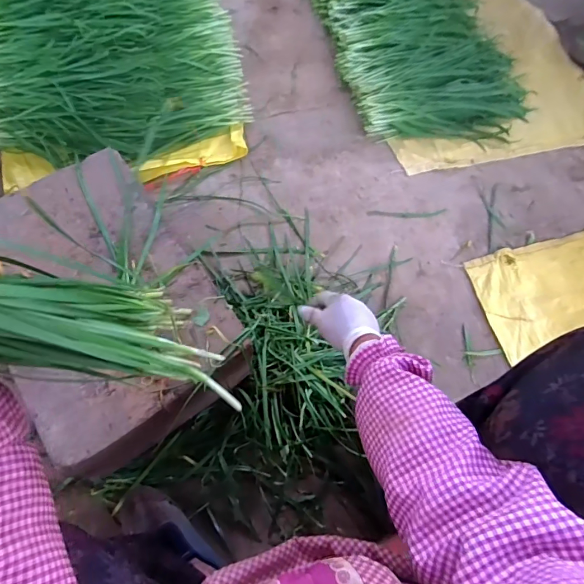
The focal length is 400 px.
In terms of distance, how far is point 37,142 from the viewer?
33.27 inches

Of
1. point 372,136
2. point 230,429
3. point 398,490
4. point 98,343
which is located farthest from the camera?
point 372,136

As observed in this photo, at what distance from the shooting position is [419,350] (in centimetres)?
80.2

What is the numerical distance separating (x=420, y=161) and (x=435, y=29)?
33.0 cm

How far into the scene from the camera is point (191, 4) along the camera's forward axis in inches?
42.75

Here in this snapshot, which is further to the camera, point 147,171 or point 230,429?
point 147,171

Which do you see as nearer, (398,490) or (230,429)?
(398,490)

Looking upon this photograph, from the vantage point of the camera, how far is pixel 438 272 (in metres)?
0.876

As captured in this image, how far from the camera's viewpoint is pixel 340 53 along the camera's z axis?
1.039 meters

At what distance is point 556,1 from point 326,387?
52.63 inches

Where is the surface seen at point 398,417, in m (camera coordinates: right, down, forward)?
(0.100, 0.123, 0.407)

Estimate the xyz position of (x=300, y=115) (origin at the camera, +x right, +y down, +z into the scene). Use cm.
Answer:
(1.5, -42.9, 100.7)

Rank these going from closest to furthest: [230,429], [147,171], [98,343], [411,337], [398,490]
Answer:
[98,343] < [398,490] < [230,429] < [411,337] < [147,171]

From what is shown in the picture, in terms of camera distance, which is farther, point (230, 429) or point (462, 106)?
point (462, 106)

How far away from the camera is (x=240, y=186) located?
903mm

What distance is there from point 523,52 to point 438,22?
0.979 feet

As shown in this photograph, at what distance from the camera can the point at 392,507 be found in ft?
1.266

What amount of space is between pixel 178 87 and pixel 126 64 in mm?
123

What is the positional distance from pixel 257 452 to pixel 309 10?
3.888 feet

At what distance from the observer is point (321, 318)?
0.515 meters

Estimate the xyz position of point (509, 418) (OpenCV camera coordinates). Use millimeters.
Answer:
(198, 118, 400)

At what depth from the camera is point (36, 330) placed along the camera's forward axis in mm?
265

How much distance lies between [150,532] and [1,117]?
915 mm
